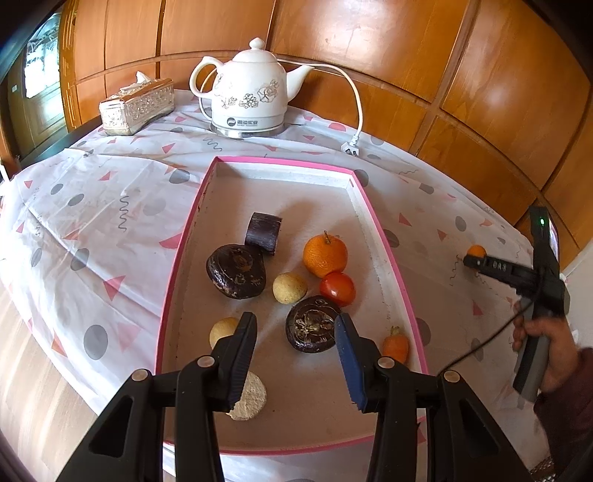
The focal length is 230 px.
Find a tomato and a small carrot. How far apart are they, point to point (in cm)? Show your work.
Tomato: at (337, 288), depth ~ 17.2 cm
Small carrot: at (396, 344), depth ~ 15.5 cm
Difference in the image plane ~ 6.3 cm
Depth difference = 17.2 - 15.5 = 1.7 cm
Straight-line distance = sqrt(difference in the image plane**2 + depth difference**2) = sqrt(6.3**2 + 1.7**2) = 6.5 cm
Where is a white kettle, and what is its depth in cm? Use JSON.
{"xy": [252, 100], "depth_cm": 30.7}
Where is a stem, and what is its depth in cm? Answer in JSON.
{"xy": [327, 237], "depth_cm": 18.8}
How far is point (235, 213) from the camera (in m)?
0.23
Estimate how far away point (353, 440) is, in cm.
10.3
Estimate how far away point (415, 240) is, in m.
0.28
